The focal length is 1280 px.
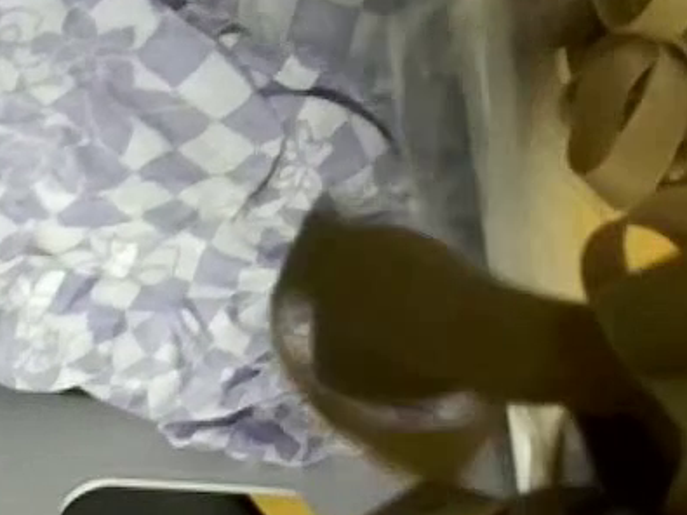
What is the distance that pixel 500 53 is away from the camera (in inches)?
10.79

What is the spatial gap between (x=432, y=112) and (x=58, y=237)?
4.78 inches

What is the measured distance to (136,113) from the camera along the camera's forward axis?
34.6 cm

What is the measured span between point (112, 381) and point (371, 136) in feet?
0.52

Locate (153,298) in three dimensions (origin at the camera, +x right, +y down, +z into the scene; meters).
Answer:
(-0.061, 0.014, 0.424)

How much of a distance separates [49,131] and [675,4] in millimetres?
175

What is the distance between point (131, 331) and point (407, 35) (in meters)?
0.18

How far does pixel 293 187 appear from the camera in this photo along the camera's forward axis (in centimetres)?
36.7

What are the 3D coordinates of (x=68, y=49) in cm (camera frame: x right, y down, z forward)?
(-6.9, -5.2, 33.4)

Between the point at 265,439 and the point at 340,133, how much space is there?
15.6 cm

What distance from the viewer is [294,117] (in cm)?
35.4

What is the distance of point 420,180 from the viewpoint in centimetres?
35.2

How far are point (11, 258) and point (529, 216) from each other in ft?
0.54

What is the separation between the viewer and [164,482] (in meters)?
0.48

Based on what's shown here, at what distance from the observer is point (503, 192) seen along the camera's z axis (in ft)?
0.96

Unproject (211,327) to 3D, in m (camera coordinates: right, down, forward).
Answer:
(-0.045, 0.025, 0.443)

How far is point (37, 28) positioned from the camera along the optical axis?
0.33m

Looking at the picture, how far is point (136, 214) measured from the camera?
0.37 metres
